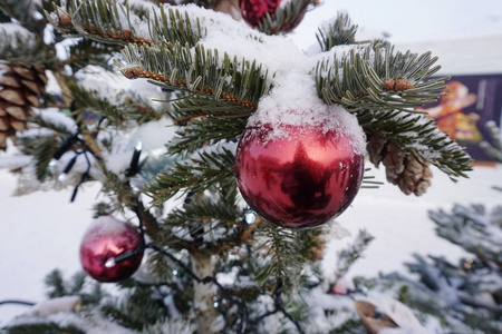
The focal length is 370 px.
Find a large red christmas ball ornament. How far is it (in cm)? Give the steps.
Pixel: (298, 175)
Edges: (237, 170), (361, 178)
Apparent size = sqrt((361 - 237)**2 + (178 - 170)**2) = 124 px
True size ~ 7.8 cm
Distance = focal length * true size / apparent size = 370 * 7.8 / 124 = 23.3 cm
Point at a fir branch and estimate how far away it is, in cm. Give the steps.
Pixel: (199, 72)
Edges: (123, 55), (270, 87)
Apparent size = sqrt((270 - 123)**2 + (87 - 55)**2) = 150 px
True size ~ 8.2 cm
Distance = focal length * true size / apparent size = 370 * 8.2 / 150 = 20.2 cm
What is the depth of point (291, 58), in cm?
24.6
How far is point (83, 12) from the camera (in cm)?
21.2
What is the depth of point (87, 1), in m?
0.208
